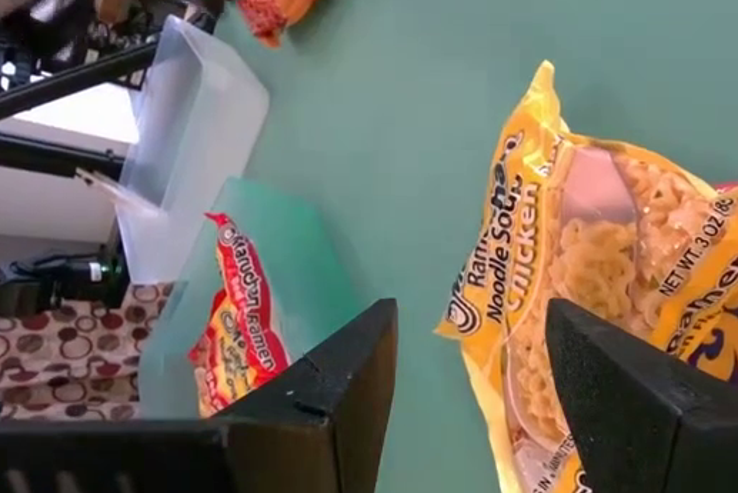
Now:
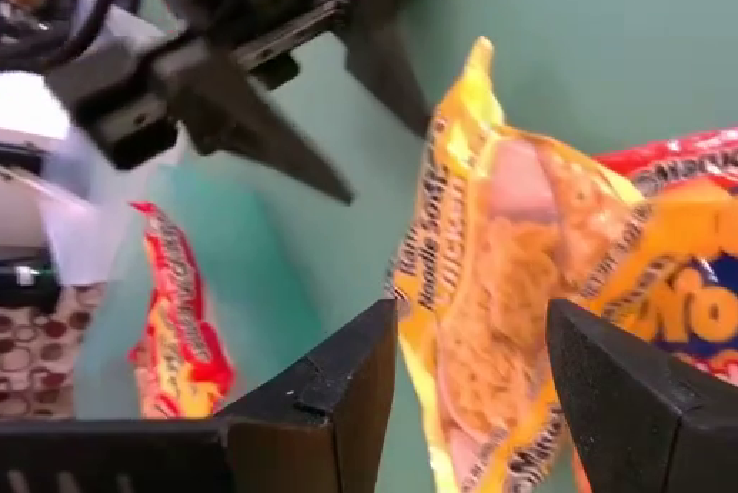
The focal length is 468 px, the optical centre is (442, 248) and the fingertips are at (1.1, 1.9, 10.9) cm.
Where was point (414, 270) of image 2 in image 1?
[483, 281]
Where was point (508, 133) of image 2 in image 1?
[581, 141]
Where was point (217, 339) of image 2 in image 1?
[281, 347]
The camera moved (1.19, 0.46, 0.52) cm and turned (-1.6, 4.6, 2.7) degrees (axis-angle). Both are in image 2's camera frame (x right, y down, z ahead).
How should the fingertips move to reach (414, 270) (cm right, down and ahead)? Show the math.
In image 1: (483, 281)
Lens distortion: small
Without the rotation = (483, 281) rotated by (1.6, -4.6, -2.7) degrees = (446, 267)
Shift in x = 446 − 414 = 32 px
Pixels from centre = 446 − 442 = 4 px
Depth = (focal length × move right − pixels from centre × move ahead) ÷ shift = (468 × 1.19 − 4 × 0.52) ÷ 32 = (556.92 − 2.08) ÷ 32 = 554.84 ÷ 32 = 17.3 cm
Right of the camera = (x − centre x) × depth ÷ focal length = (414 − 442) × 17.3 ÷ 468 = -1.0 cm
Down from the camera = (y − centre y) × depth ÷ focal length = (270 − 248) × 17.3 ÷ 468 = 0.8 cm
Offset = (right, down, depth) − fingertips = (-1.0, 0.8, 17.3) − (1.1, 1.9, 10.9) = (-2.1, -1.1, 6.4) cm
Is that point where the fingertips would close? no
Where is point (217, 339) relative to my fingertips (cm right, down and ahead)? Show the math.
In image 1: (281, 347)
Lens distortion: small
Without the rotation = (281, 347) rotated by (1.6, -4.6, -2.7) degrees = (244, 345)
Shift in x = 244 − 217 = 27 px
Pixels from centre = 244 − 442 = -198 px
Depth = (focal length × move right − pixels from centre × move ahead) ÷ shift = (468 × 1.19 − (-198) × 0.52) ÷ 27 = (556.92 − (-102.96)) ÷ 27 = 659.88 ÷ 27 = 24.4 cm
Right of the camera = (x − centre x) × depth ÷ focal length = (217 − 442) × 24.4 ÷ 468 = -11.7 cm
Down from the camera = (y − centre y) × depth ÷ focal length = (339 − 248) × 24.4 ÷ 468 = 4.7 cm
Offset = (right, down, depth) − fingertips = (-11.7, 4.7, 24.4) − (1.1, 1.9, 10.9) = (-12.8, 2.8, 13.5) cm
Is that point where the fingertips would close? no
